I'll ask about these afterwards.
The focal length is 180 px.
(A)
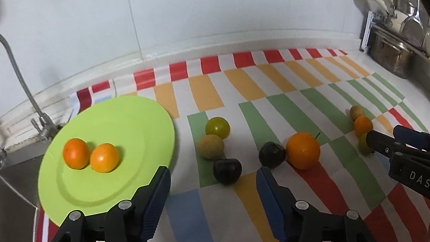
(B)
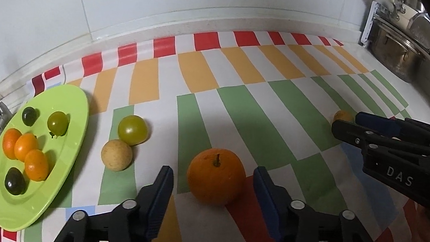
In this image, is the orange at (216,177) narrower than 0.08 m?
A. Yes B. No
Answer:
A
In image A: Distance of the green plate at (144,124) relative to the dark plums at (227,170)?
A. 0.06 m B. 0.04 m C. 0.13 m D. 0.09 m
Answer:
C
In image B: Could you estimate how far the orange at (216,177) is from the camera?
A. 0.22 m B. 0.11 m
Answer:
B
